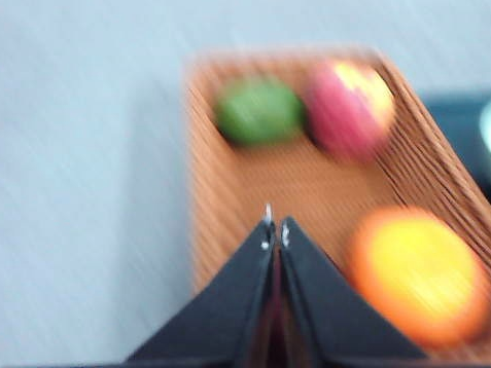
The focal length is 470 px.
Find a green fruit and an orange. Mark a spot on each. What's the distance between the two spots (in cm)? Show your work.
Green fruit: at (257, 110), depth ≈ 38.8 cm
Orange: at (415, 269), depth ≈ 26.8 cm
Offset across the image ≈ 13.4 cm
Depth offset = 38.8 - 26.8 = 12.0 cm
Total distance = √(offset across the image² + depth offset²) = √(13.4² + 12.0²) = 18.0 cm
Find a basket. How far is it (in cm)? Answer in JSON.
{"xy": [327, 193], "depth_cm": 38.6}
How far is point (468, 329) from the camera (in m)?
0.287
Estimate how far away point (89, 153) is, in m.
0.424
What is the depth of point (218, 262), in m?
0.273
